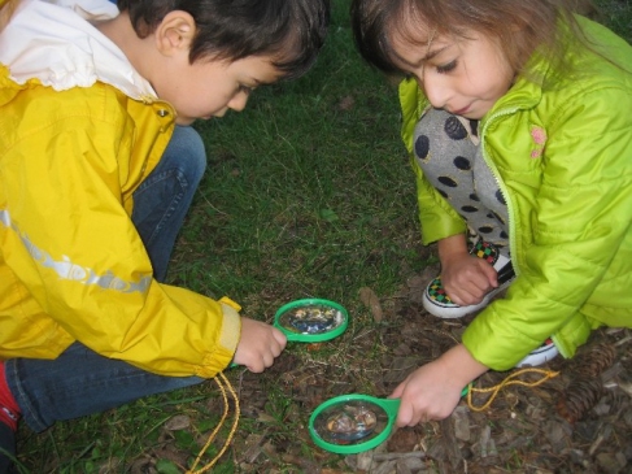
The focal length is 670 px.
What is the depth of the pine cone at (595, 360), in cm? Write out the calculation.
Opposite edges: (577, 376), (614, 345)
Real span ≈ 5.0 cm
Span in pixels = √((614 − 577)² + (376 − 345)²) = 48 px
Depth = focal length × real span ÷ span in pixels = 670 × 5.0 ÷ 48 = 69.8 cm
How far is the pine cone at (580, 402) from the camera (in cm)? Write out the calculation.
Opposite edges: (600, 378), (562, 416)
Real span ≈ 5.2 cm
Span in pixels = √((600 − 562)² + (416 − 378)²) = 54 px
Depth = focal length × real span ÷ span in pixels = 670 × 5.2 ÷ 54 = 64.5 cm
